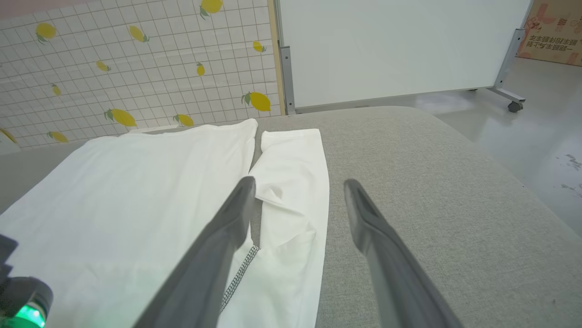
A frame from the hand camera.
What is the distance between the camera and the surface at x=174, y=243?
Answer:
It's about 241 mm away.
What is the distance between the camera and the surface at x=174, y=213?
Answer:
It's about 272 mm away.
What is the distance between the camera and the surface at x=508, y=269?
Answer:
It's about 204 mm away.
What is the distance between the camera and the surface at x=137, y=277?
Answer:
It's about 217 mm away.
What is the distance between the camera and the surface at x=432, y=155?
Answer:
It's about 342 mm away.
